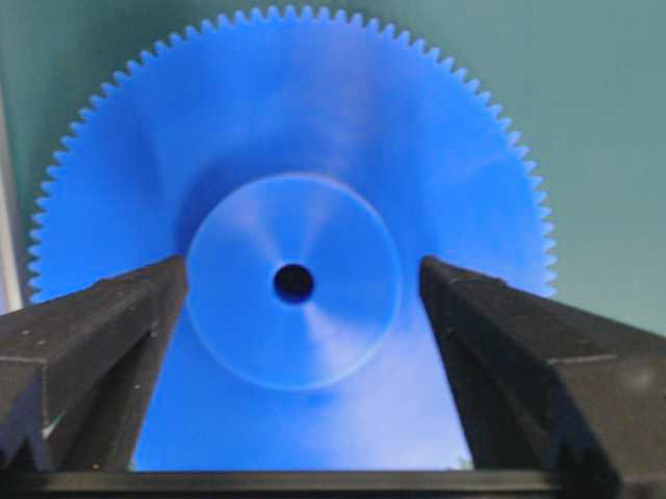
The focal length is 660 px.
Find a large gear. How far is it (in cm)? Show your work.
Pixel: (291, 186)
Edges: (35, 239), (547, 237)
Size in the image = √((547 − 35)² + (239 − 237)²) = 512 px
Physical size ≈ 15.5 cm
Depth = focal length × physical size / size in the image = 660 × 15.5 / 512 = 20.0 cm
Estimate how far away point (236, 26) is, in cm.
19.5
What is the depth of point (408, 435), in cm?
20.4
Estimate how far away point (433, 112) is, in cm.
19.8
